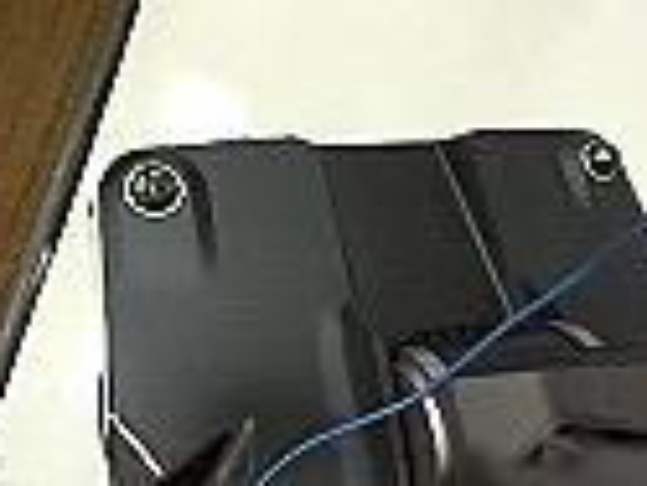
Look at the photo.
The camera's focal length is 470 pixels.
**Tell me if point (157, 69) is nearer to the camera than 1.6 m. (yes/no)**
Yes.

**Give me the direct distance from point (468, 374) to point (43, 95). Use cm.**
~69.4 cm

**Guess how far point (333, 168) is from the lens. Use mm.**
About 535 mm.

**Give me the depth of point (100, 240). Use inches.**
About 16.1 in.

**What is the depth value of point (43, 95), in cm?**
Approximately 68.6 cm.

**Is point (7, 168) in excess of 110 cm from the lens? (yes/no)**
No.

